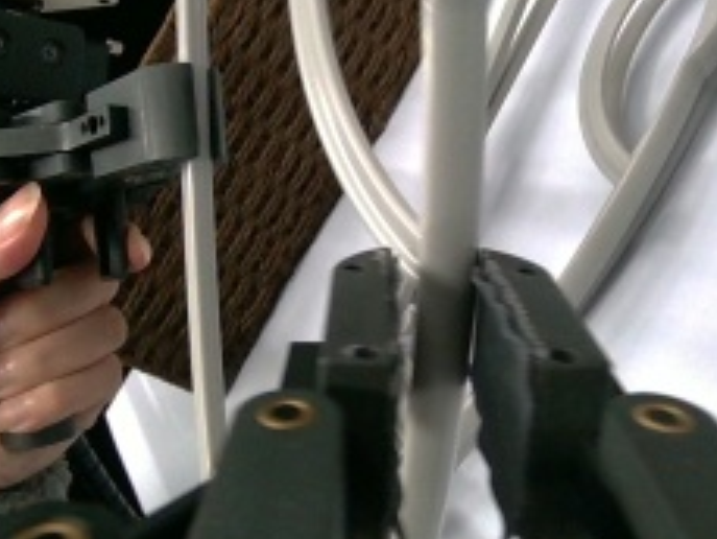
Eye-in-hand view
Check which of the spot at pixel (x=452, y=515) and the spot at pixel (x=280, y=293) is farther from the camera.
The spot at pixel (x=280, y=293)
camera to the spot at pixel (x=192, y=468) distance pls
40.0 cm
what is the distance from camera to the spot at pixel (x=480, y=496) minus the distance to the spot at pixel (x=267, y=415)
14.9 cm
Find the depth of the spot at pixel (x=696, y=415).
7.2 cm
depth of the spot at pixel (x=715, y=177)
20.5 cm
Estimate the real-world distance between the spot at pixel (x=480, y=496) and the spot at pixel (x=267, y=415).
16.7 cm
